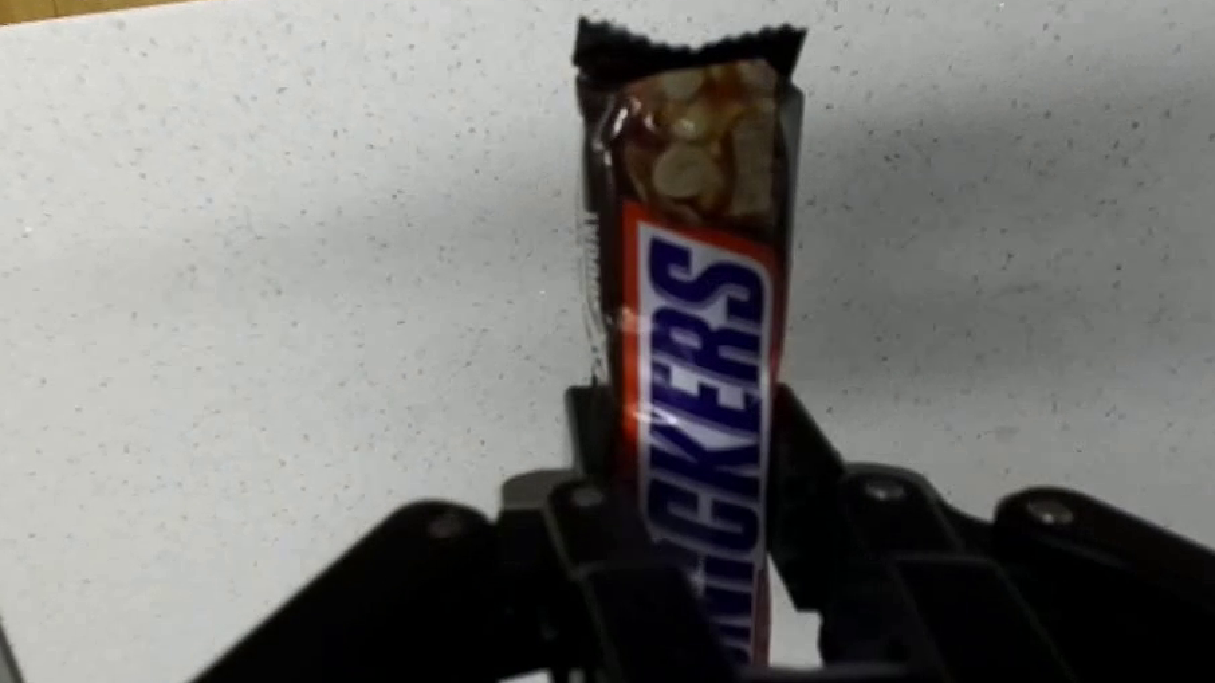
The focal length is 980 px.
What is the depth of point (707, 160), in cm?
13.4
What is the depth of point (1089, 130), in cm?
39.8
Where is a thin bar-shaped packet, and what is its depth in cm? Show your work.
Location: (692, 109)
Endpoints: (592, 338), (781, 345)
Size in pixels = √((781 − 592)² + (345 − 338)²) = 189 px
Physical size ≈ 2.8 cm
Distance from the camera = focal length × physical size ÷ size in pixels = 980 × 2.8 ÷ 189 = 14.5 cm
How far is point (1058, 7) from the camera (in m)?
0.381
